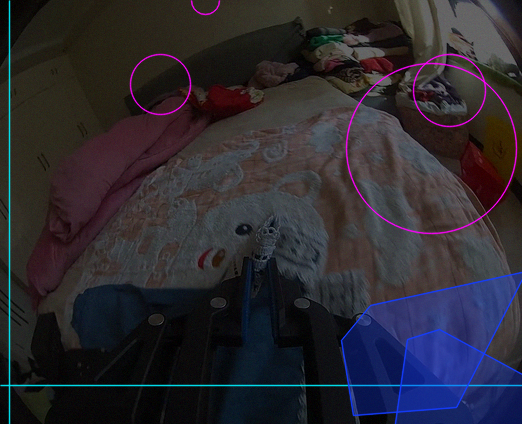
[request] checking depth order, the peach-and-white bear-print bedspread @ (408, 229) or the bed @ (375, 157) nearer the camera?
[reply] The peach-and-white bear-print bedspread is closer.
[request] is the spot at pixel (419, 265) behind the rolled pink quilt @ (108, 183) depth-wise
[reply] No.
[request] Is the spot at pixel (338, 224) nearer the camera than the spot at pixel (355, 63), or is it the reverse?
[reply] The spot at pixel (338, 224) is the nearer one.
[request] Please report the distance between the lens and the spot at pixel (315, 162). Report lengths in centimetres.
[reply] It's 39.4 centimeters away.
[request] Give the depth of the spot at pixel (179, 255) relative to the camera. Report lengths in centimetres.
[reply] Approximately 33.2 centimeters.
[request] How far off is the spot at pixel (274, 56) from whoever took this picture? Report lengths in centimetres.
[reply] Somewhere near 140.6 centimeters.
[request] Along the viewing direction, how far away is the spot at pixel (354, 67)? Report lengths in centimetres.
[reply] The camera is 103.7 centimeters from the spot at pixel (354, 67).
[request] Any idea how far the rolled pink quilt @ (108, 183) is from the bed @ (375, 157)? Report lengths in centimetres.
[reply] Somewhere around 77.6 centimeters.
